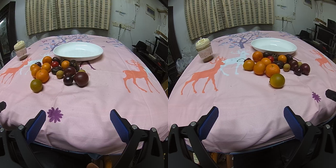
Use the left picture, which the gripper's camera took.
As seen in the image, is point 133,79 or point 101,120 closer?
point 101,120

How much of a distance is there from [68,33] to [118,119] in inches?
55.56

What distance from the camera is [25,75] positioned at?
0.262 metres

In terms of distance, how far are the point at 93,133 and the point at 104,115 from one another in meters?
0.045

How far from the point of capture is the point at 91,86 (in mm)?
228

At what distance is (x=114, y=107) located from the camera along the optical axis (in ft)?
0.556

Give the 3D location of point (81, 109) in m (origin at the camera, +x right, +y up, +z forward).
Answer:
(-0.004, -0.054, 0.160)

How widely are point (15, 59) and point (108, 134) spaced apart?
658 mm

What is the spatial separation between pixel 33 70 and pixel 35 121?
0.223m

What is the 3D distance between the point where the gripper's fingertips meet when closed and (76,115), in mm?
31

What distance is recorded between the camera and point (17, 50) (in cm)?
32.3

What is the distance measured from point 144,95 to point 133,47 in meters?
1.436

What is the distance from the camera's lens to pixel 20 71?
0.939 feet

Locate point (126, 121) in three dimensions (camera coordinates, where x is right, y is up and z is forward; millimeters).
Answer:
(49, -42, 73)

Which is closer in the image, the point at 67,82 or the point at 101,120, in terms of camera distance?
the point at 101,120

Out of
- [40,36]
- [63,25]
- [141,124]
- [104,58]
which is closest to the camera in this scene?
[141,124]

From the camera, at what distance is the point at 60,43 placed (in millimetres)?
580

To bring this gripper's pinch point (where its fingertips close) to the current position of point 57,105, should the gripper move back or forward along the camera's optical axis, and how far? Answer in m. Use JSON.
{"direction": "forward", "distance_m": 0.034}

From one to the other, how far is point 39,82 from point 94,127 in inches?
7.13

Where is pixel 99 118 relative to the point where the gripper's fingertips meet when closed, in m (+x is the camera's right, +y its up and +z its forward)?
(0.041, -0.026, 0.020)

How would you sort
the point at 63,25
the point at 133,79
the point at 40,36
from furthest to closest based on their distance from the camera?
the point at 40,36
the point at 63,25
the point at 133,79

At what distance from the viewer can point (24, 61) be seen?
35.8cm

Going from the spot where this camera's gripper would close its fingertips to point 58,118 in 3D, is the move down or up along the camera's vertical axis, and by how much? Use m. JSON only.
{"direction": "down", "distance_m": 0.025}

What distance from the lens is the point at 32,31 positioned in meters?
0.942

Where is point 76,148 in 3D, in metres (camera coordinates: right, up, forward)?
(-0.012, -0.129, 0.120)

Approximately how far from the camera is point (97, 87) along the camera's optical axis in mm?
222

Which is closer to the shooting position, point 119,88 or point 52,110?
point 52,110
